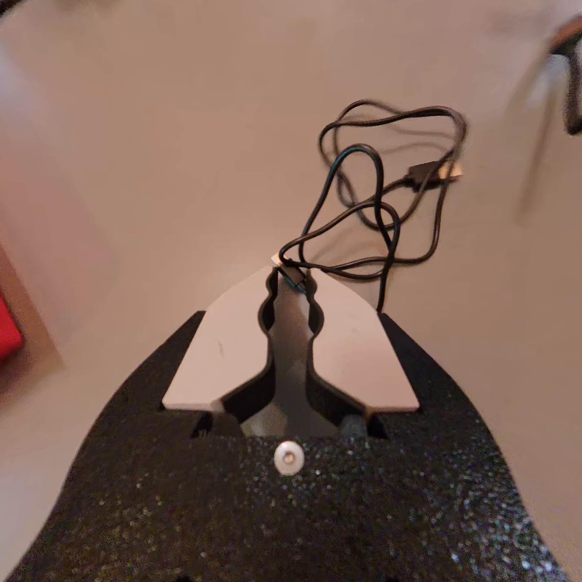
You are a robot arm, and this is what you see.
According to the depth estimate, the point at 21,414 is 15.8 centimetres from the camera.
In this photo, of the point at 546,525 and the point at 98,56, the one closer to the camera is the point at 546,525.
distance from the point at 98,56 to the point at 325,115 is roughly 20.4 centimetres
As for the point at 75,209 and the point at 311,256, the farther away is the point at 75,209.
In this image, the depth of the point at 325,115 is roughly 17.2 centimetres.
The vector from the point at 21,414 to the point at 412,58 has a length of 35.7 centimetres.
